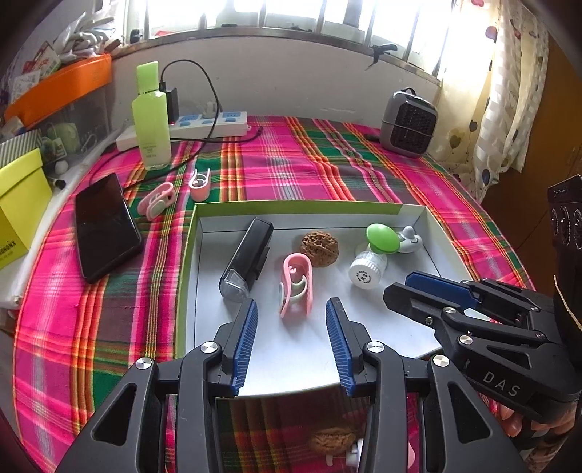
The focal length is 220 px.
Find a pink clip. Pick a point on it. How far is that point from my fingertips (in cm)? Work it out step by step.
Where the fingertips would meet: pixel (290, 305), depth ≈ 13.1 cm
Pink clip: pixel (295, 285), depth ≈ 16.3 cm
Ahead = object depth − fingertip depth = 16.3 − 13.1 = 3.2 cm
Right of the fingertips ≈ 0.4 cm
Down from the fingertips ≈ -0.7 cm
Distance = √(ahead² + right² + down²) = √(3.2² + 0.4² + (-0.7)²) = 3.3 cm
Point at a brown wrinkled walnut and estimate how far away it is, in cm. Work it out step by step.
Pixel: (318, 245)
Opposite edges: (307, 233), (333, 262)
Size in the image = √((333 − 307)² + (262 − 233)²) = 39 px
Physical size ≈ 3.1 cm
Depth = focal length × physical size ÷ size in the image = 220 × 3.1 ÷ 39 = 17.5 cm
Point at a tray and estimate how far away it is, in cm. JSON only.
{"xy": [291, 358], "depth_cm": 13.9}
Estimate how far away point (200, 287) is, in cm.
16.3
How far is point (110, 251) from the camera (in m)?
0.161
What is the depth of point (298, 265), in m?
0.176
